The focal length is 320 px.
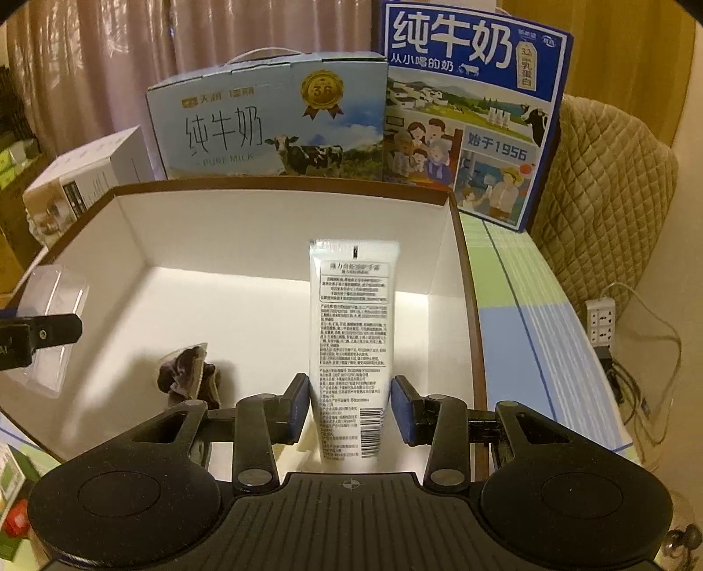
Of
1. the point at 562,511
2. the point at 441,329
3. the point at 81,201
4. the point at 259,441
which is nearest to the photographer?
the point at 562,511

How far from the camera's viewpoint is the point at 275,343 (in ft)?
0.927

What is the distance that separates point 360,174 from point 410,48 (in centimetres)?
17.8

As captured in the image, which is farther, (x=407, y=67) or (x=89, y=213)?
(x=407, y=67)

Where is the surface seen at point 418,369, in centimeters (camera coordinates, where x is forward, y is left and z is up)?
(26.4, -5.5, -5.3)

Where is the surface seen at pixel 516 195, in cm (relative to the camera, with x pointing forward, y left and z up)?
(36.5, -21.1, 13.8)

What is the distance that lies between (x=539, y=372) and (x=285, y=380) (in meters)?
0.225

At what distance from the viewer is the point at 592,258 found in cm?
53.1

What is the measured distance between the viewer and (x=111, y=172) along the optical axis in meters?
0.310

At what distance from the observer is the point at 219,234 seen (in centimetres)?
29.7

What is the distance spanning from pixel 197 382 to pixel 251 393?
0.055 meters

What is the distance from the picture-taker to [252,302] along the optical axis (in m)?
0.314

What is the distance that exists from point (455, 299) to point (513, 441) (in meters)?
0.139

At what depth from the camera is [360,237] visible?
278mm

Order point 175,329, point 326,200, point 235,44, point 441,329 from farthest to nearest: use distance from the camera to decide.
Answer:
point 235,44, point 175,329, point 326,200, point 441,329

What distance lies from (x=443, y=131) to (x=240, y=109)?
24.4cm

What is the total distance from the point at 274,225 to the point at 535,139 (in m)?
0.308

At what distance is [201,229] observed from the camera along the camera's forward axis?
0.296m

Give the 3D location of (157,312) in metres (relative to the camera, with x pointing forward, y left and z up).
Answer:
(0.304, 0.203, -0.009)

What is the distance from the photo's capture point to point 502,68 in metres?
0.266

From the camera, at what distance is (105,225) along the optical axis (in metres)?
0.266

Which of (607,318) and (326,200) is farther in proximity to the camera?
(607,318)
